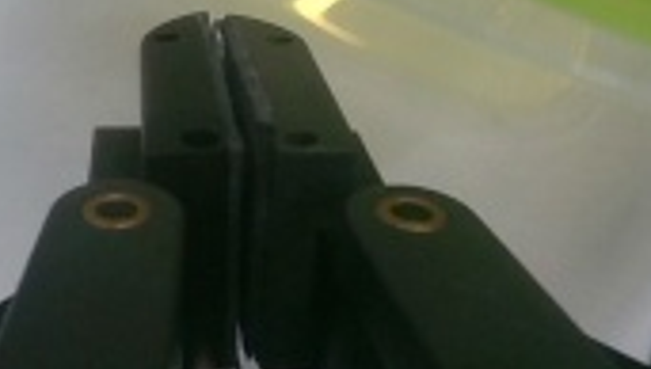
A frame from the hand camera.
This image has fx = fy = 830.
Pixel <432, 131>: less than 200mm from camera? Yes or no?
yes

From this vantage point, how far off is pixel <470, 51> (millimetres)? Leave out the unit.
151

Find the real distance, not the image one, between pixel <470, 51> and pixel <470, 176>. Report lengths in millimetres. Leave out the unit.
23

Taking depth into account, what's the distance between pixel <614, 89> and pixel <432, 131> (millimetres)? Leave out the unit.
35

Depth to pixel <470, 176>, please. Report lengths in millimetres. Leave out the unit.
143

